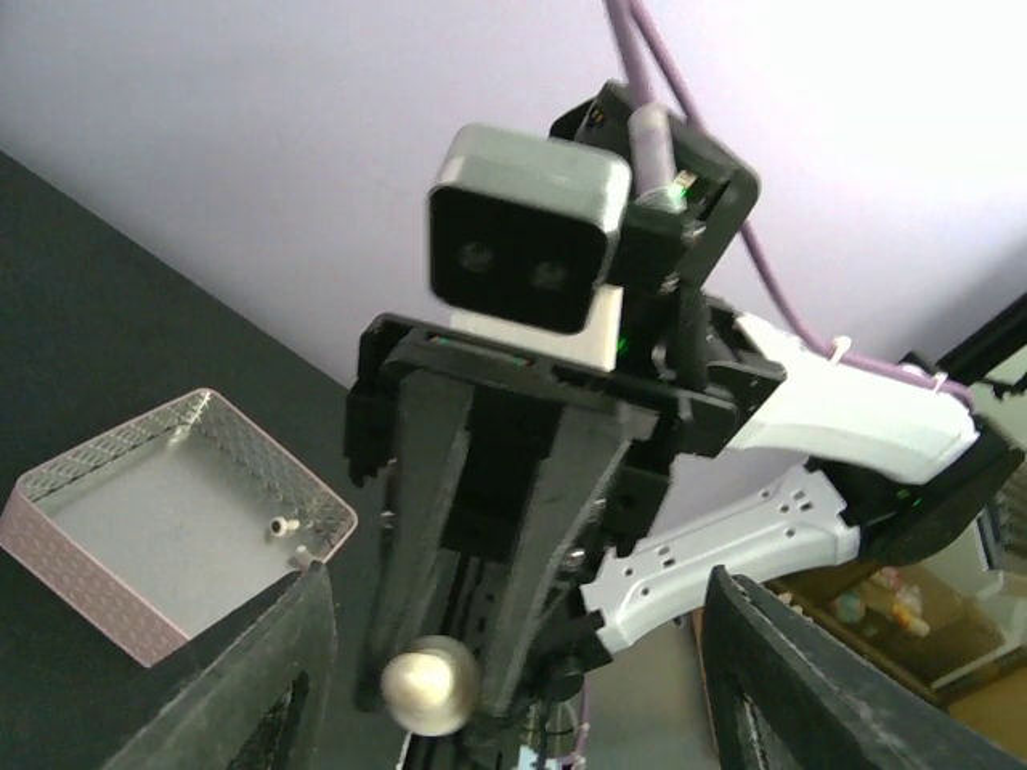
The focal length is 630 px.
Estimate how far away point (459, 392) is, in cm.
16.6
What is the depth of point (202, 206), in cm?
68.6
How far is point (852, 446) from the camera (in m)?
0.362
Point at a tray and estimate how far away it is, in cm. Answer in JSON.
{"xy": [158, 525], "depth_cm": 45.2}
